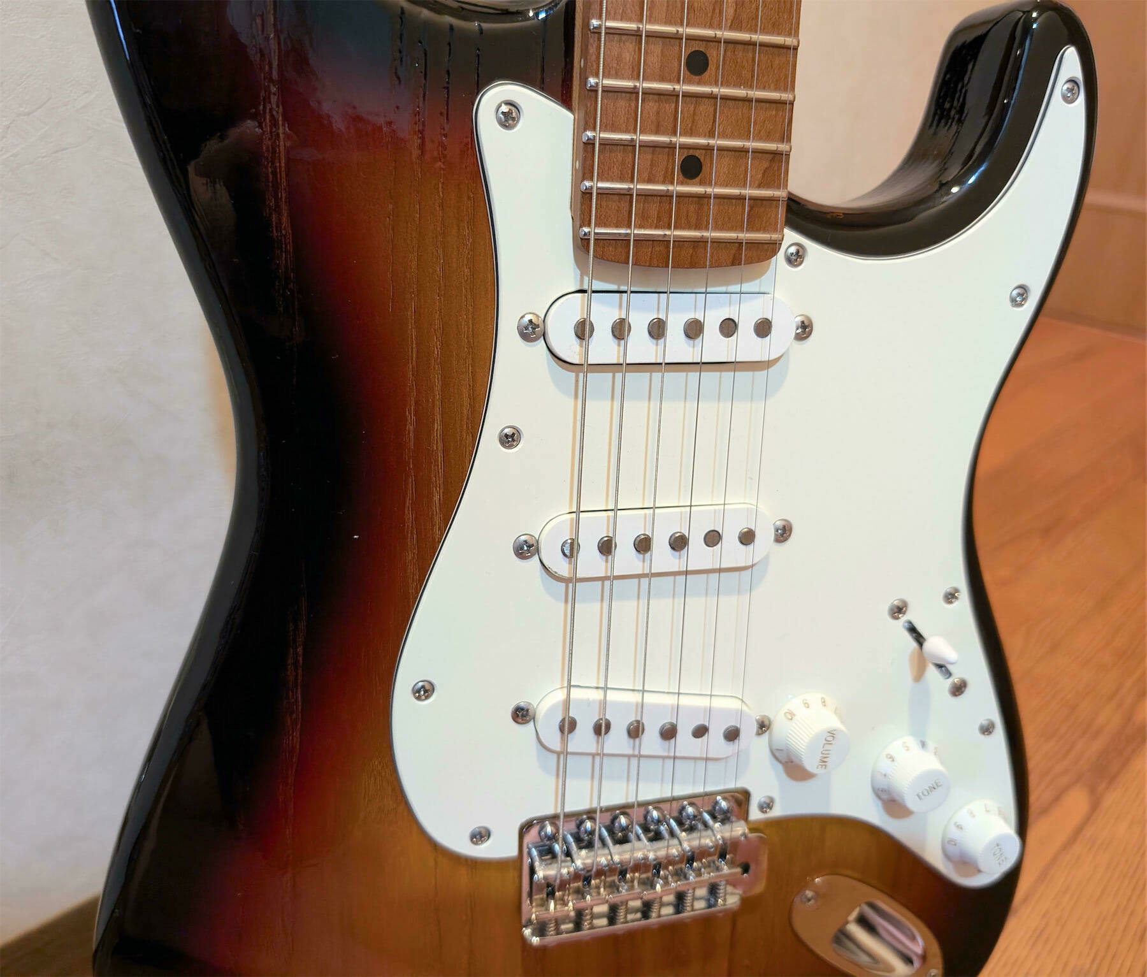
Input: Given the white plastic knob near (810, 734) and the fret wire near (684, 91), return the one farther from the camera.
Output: white plastic knob
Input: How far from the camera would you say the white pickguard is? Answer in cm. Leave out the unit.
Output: 37.3
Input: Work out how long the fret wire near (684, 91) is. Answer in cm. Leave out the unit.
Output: 5.5
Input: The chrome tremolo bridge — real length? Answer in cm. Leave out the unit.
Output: 7.6
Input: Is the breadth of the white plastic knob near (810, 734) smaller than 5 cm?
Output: yes
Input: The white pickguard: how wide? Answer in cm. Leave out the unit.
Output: 24.7
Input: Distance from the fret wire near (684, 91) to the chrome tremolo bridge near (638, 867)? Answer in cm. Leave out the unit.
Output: 22.9
